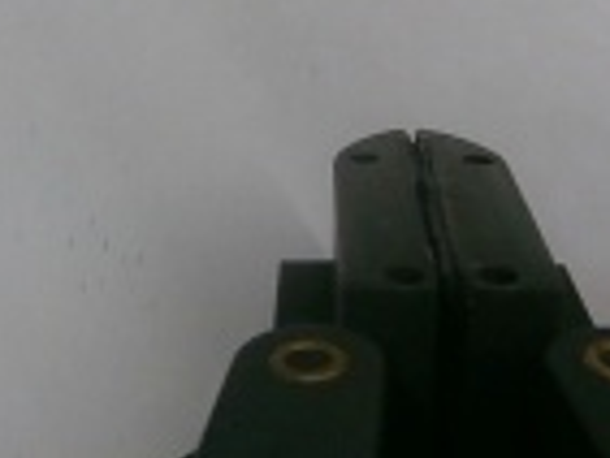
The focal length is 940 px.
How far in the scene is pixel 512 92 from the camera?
130 mm

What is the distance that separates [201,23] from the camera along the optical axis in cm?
13.2

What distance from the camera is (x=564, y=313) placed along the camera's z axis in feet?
0.24

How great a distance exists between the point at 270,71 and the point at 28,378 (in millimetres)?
51

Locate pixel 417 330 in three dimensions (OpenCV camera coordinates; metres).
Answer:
(0.009, 0.008, 0.074)

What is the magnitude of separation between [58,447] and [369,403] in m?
0.06

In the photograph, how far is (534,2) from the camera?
137mm

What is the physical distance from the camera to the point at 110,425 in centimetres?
11.0

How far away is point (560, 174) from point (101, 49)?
0.07 meters

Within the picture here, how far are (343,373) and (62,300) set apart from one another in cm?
5.9

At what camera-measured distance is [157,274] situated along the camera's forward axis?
0.386 feet

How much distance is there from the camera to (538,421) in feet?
0.23

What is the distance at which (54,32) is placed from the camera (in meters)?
0.13

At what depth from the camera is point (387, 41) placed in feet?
0.43

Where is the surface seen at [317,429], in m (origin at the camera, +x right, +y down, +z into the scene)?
(0.001, 0.013, 0.061)

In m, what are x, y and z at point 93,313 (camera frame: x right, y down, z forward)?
(-0.026, 0.010, 0.115)
